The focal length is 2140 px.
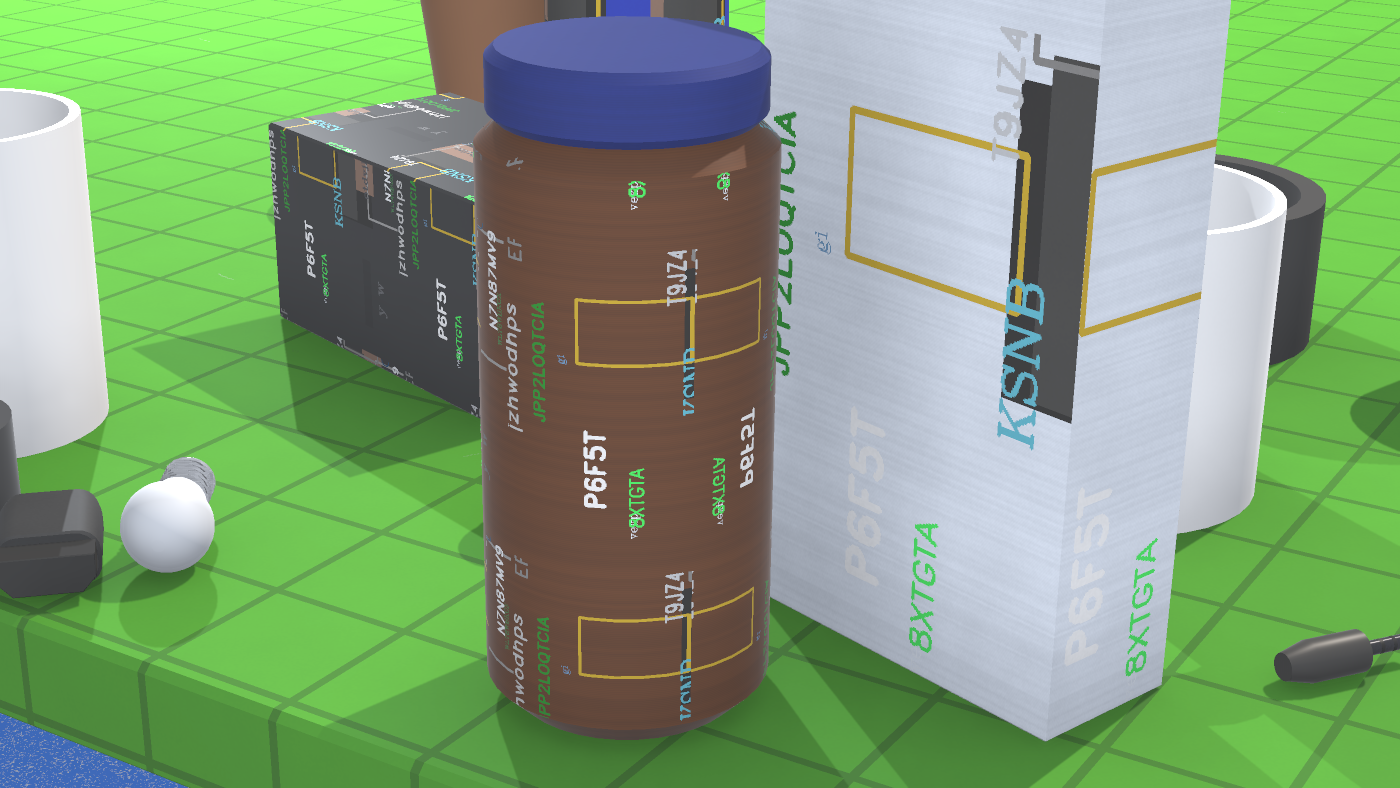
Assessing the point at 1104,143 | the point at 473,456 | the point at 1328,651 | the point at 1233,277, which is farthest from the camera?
the point at 473,456

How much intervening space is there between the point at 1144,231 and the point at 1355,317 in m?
0.323

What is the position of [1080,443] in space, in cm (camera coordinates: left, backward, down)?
(-7.8, -43.9, 1.0)

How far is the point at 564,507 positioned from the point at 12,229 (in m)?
0.224

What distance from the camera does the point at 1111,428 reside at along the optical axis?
445 millimetres

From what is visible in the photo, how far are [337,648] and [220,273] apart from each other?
0.290 m

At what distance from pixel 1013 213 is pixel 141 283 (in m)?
0.405

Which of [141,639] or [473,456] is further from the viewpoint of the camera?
[473,456]

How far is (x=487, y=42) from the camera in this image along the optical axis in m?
0.807

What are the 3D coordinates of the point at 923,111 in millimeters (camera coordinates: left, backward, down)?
(-47, -447, -59)

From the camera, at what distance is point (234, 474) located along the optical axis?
23.35 inches

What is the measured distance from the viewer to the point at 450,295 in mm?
629

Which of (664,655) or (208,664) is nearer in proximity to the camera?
(664,655)

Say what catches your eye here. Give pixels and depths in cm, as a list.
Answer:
- jar [627, 369]: 42.5 cm

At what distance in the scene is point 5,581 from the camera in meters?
0.514

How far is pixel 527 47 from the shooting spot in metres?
0.428

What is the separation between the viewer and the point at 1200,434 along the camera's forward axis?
0.555 meters

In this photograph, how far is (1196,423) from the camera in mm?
553
